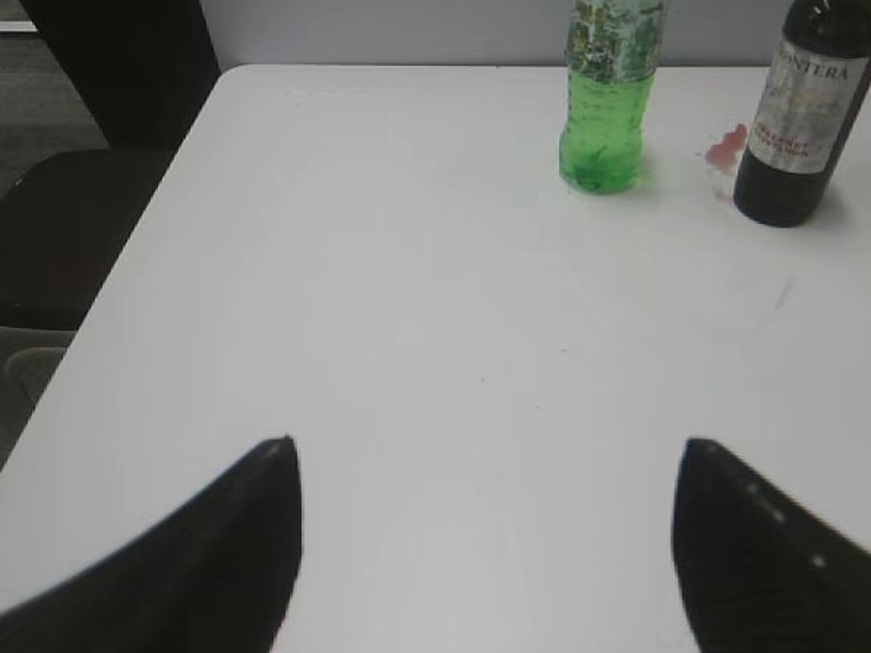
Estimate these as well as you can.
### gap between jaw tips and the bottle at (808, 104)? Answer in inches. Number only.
15.4

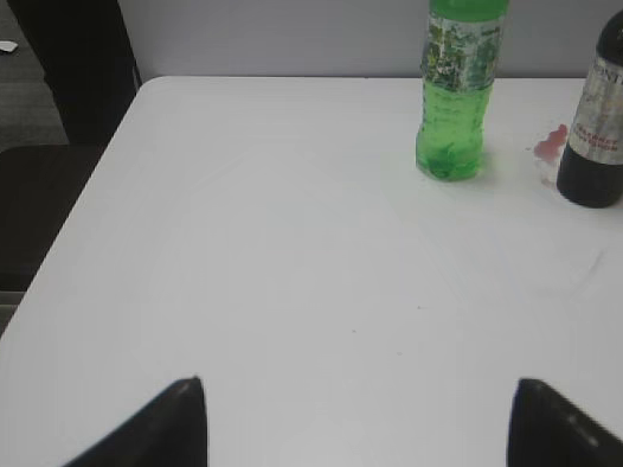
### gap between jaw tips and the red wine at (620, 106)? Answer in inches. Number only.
15.4

